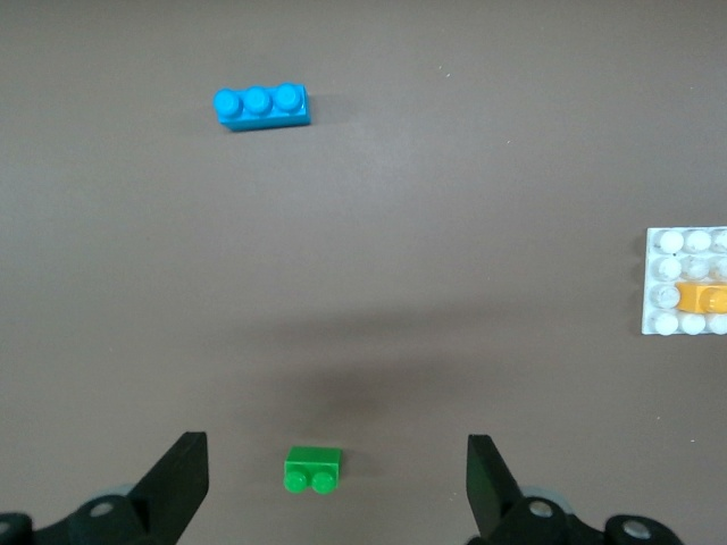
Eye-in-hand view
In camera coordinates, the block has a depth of 487 mm.
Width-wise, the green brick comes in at 64 mm.
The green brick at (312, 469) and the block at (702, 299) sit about 480 mm from each other.
